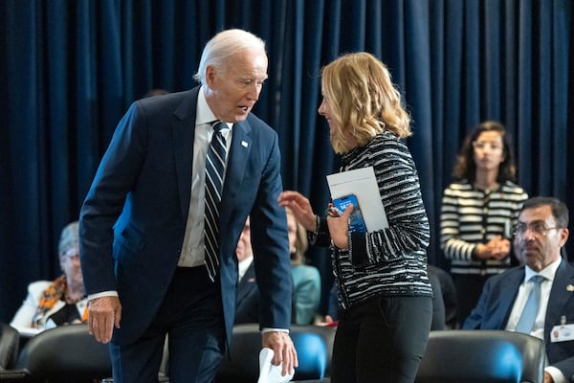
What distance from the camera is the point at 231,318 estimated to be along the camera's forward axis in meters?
5.21

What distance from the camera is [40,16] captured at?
924 centimetres

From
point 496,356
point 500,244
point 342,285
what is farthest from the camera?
point 500,244

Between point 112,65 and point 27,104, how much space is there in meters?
0.53

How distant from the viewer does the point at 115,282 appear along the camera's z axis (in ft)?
16.1

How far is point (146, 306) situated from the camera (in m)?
4.97

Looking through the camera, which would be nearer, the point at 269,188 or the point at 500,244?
the point at 269,188

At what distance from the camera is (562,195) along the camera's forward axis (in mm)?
10267

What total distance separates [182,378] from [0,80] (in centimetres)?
465

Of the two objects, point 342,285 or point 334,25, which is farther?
point 334,25

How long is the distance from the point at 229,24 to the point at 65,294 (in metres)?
2.10

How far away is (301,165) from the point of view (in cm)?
974

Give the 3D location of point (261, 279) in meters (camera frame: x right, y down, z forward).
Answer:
(-0.08, 0.29, 5.40)

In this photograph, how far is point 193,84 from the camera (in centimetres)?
965

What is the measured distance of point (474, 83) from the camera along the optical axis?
1025 centimetres

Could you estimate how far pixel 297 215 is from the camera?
5.22m

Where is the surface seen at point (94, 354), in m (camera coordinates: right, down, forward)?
(-0.76, 0.65, 6.53)

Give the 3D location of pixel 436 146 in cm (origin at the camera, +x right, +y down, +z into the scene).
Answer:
(92, -28, 1014)

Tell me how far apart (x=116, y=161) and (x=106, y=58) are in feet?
14.7

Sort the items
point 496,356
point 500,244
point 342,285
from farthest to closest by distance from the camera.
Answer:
point 500,244 > point 496,356 > point 342,285

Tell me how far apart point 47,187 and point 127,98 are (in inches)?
27.2

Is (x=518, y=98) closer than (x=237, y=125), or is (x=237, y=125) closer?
(x=237, y=125)

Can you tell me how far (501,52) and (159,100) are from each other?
5.61m
